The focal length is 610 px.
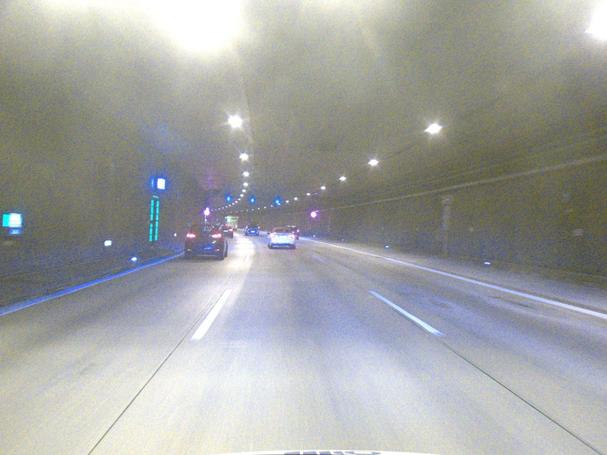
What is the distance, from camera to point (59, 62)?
48.1ft

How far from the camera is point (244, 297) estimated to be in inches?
534

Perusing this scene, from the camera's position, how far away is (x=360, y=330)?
9.36 meters

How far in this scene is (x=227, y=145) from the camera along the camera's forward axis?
96.9 ft

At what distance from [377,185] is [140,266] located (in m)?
29.2

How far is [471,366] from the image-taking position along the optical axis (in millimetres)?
6833

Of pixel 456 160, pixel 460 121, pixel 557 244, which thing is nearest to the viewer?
pixel 460 121

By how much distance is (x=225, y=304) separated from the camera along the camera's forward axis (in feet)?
39.9

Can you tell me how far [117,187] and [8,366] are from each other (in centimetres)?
1851

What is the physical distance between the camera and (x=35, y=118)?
15.6m

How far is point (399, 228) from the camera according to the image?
148 feet

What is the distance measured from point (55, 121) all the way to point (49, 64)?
271 centimetres

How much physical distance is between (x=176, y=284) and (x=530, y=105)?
35.5 feet

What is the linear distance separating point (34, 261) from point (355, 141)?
14179 millimetres

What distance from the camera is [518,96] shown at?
15562mm

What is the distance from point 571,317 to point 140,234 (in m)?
22.7

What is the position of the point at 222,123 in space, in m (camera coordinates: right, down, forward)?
(-3.05, -3.71, 22.87)

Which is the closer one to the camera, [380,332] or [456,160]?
[380,332]

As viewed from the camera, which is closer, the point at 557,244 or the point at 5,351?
the point at 5,351

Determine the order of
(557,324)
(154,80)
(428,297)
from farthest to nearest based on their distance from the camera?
1. (154,80)
2. (428,297)
3. (557,324)

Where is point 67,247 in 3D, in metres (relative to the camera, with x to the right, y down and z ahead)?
(-7.22, 0.59, 18.72)

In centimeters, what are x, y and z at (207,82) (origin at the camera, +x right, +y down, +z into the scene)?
(-257, -370, 1639)

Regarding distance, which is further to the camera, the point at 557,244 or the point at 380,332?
the point at 557,244
